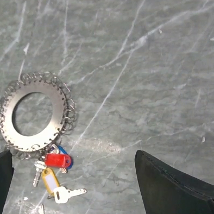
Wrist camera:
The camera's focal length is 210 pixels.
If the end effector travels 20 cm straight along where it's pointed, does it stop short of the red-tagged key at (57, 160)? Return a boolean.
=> False
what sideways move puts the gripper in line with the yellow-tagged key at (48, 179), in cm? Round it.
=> 5 to the left
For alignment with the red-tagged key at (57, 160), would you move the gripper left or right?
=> left
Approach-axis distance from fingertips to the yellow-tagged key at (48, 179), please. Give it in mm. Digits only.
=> 81
